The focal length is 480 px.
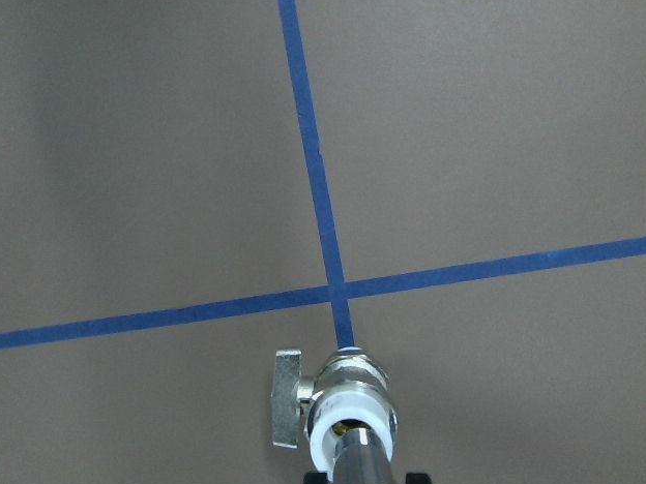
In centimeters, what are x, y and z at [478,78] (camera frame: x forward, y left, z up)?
(27.2, -8.9, 9.4)

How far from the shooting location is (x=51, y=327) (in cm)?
29.7

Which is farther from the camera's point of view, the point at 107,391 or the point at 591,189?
the point at 107,391

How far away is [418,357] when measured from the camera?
281 mm

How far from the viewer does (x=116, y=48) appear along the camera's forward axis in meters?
0.287

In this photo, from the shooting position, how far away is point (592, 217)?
10.66 inches

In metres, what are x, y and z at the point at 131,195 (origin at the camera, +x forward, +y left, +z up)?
(0.290, 0.116, 0.028)

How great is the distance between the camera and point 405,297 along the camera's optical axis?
0.280 metres

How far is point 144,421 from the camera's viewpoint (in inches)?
11.62

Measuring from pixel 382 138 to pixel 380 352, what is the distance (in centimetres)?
12.6

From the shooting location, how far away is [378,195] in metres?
0.279

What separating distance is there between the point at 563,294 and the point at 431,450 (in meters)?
0.120

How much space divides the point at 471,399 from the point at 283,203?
0.160 metres

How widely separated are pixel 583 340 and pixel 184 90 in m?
0.275

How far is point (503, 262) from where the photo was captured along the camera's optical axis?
0.275m

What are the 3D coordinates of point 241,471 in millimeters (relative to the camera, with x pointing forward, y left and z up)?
(292, 50, -140)

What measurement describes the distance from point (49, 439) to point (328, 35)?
30.2cm

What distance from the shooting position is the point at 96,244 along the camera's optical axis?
0.293 m

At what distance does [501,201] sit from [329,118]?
0.110 m
